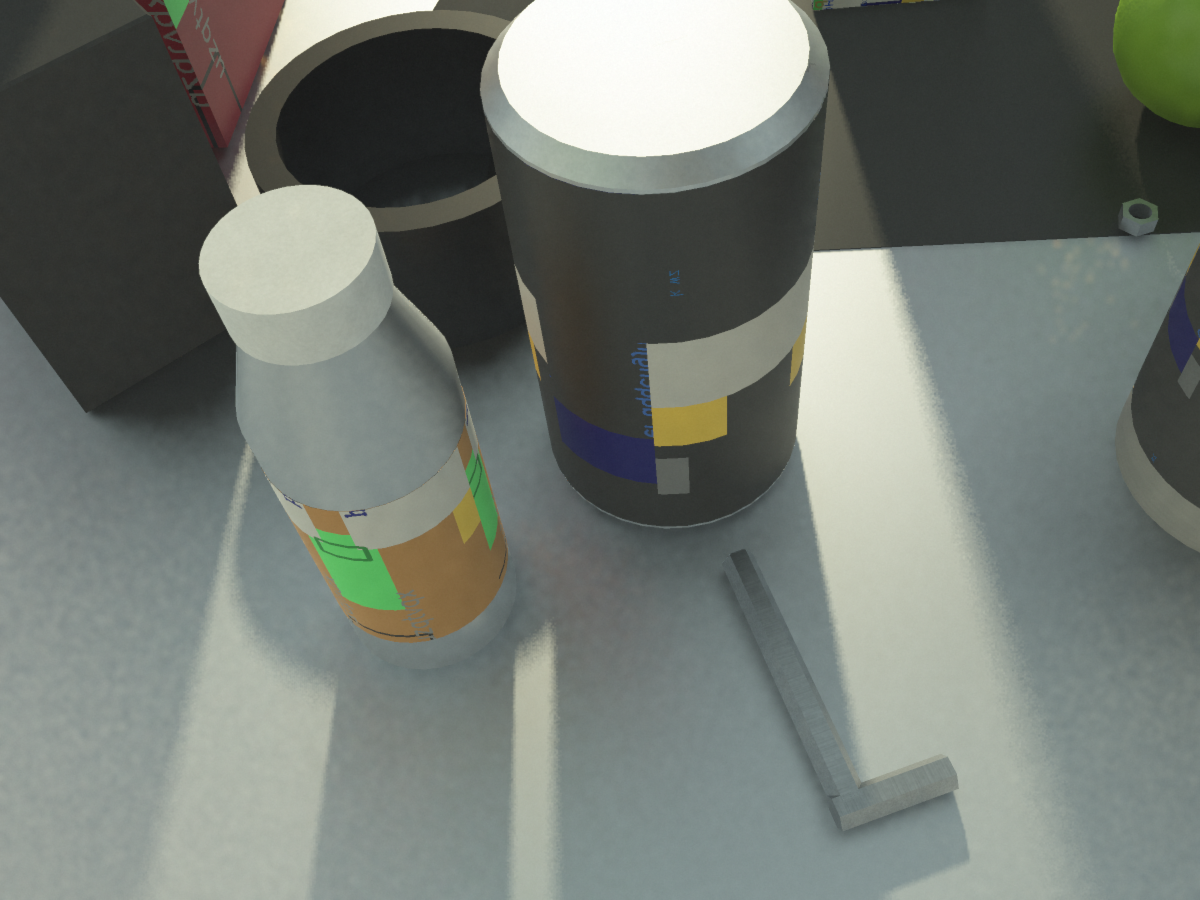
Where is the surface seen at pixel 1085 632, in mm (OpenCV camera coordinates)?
(114, 43, 277)

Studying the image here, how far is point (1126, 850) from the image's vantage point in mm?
248

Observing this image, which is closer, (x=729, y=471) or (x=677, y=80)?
(x=677, y=80)

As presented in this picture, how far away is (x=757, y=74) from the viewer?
0.700ft

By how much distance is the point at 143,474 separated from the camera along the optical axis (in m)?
0.326

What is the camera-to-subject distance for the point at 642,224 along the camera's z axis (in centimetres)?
21.1

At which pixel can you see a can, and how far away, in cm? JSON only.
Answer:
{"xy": [663, 239], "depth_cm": 21.4}

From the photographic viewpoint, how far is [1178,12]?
334 mm

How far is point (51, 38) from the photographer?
276mm

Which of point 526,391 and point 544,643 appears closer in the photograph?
point 544,643

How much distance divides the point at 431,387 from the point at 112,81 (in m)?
0.131

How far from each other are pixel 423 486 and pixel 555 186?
63mm

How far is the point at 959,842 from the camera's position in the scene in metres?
0.252

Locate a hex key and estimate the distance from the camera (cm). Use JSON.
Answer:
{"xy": [817, 721], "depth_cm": 26.2}

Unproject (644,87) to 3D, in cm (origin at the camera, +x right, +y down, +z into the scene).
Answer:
(0.8, -6.6, 21.4)

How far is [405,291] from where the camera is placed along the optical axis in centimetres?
32.2

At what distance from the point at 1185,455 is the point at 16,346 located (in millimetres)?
325

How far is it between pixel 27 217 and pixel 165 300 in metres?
0.049

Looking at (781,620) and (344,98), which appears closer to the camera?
(781,620)
